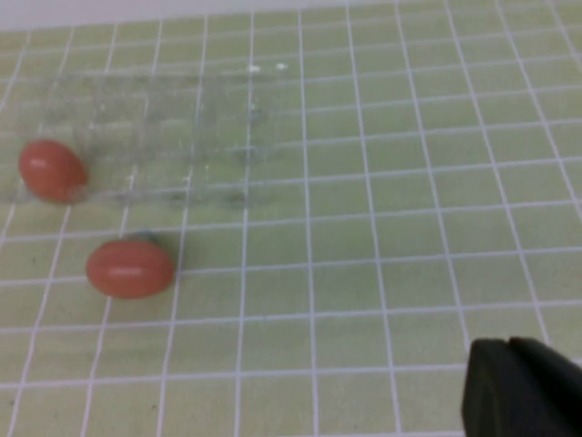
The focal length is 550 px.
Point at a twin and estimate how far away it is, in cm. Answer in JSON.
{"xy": [51, 169], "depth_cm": 42.2}
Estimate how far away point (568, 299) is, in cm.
35.8
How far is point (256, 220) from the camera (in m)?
0.421
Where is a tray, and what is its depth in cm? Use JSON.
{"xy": [183, 127], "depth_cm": 48.4}
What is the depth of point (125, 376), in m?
0.362
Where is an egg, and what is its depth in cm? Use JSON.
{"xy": [130, 268], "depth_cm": 36.1}
